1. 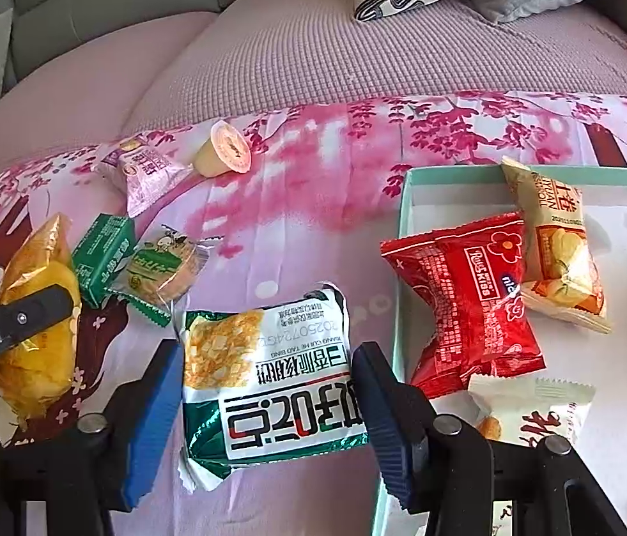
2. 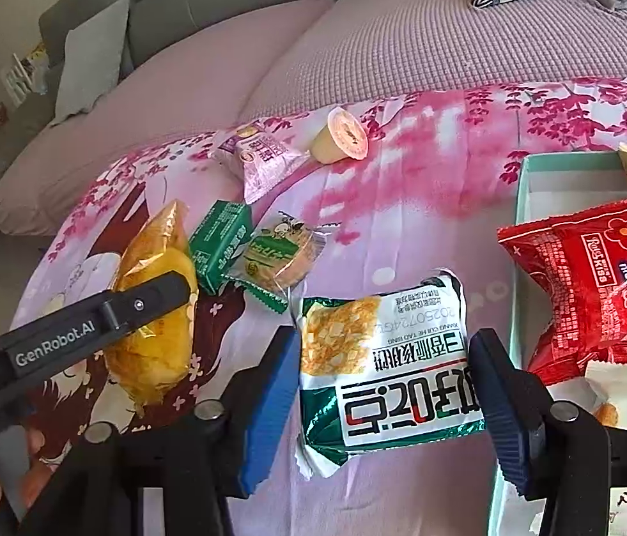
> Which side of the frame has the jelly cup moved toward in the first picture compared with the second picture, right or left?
Left
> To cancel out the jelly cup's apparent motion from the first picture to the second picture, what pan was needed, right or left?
Right
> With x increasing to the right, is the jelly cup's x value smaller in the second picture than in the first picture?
No
